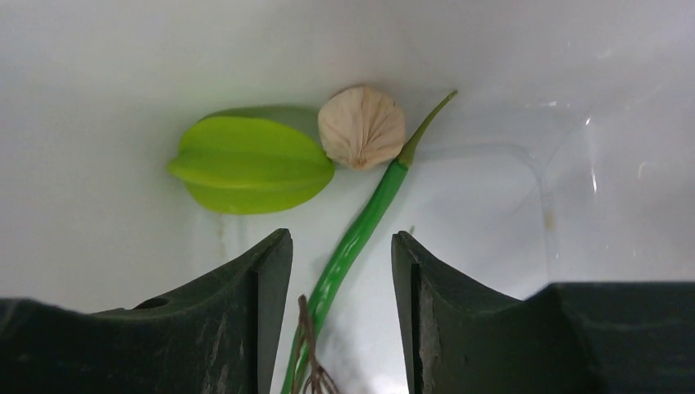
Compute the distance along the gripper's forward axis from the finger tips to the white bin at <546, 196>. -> Around 0.052 m.
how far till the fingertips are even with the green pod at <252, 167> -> Around 0.051 m.
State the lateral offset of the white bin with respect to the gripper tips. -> Right 0.119 m.
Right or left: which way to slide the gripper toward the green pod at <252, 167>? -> Left.
